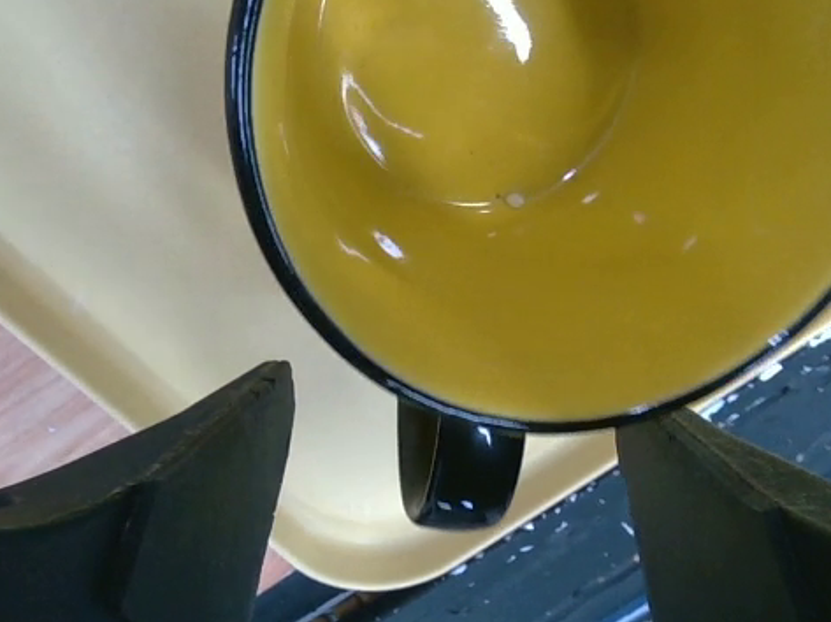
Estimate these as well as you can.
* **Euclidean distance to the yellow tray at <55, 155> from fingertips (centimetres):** 10.0
